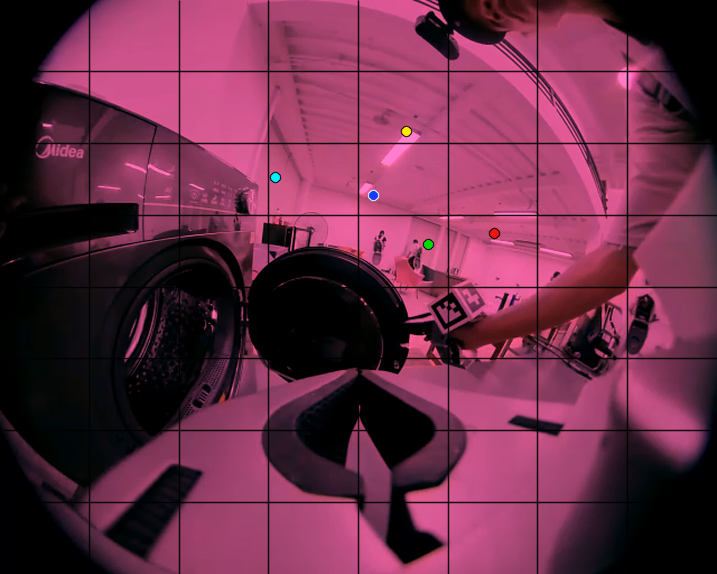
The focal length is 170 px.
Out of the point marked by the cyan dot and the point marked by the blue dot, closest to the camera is the point marked by the cyan dot.
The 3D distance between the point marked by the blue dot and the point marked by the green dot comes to 2.79 meters.
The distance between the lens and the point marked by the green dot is 6.20 meters.
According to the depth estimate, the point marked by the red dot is 5.28 meters from the camera.
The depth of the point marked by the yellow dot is 1.72 meters.
